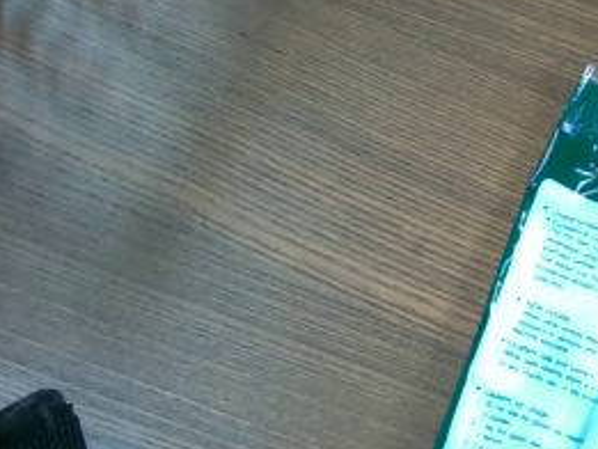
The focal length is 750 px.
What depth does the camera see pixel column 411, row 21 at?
Pixel column 411, row 21 sits about 28.4 centimeters away.

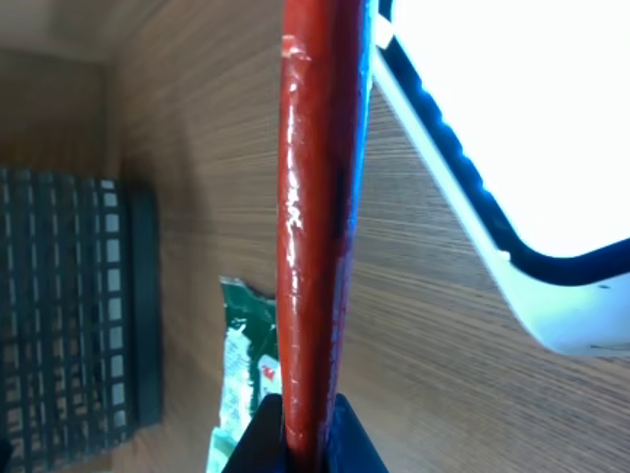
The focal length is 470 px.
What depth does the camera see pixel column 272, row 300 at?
Pixel column 272, row 300 sits about 33.1 centimeters away.

